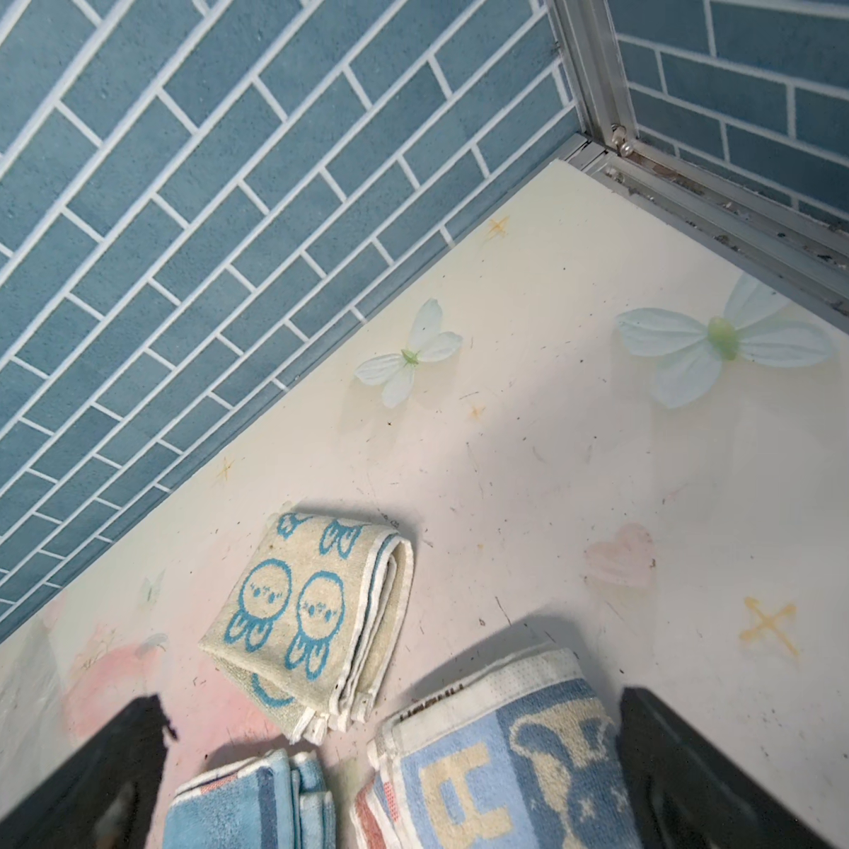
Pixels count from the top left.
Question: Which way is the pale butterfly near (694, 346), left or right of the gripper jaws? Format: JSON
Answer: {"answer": "right"}

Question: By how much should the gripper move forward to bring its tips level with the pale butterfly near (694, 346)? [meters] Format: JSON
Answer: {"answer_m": 0.230}

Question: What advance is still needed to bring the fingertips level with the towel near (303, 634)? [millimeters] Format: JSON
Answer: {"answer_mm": 189}

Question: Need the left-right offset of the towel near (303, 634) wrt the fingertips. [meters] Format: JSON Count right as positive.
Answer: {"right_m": -0.057}

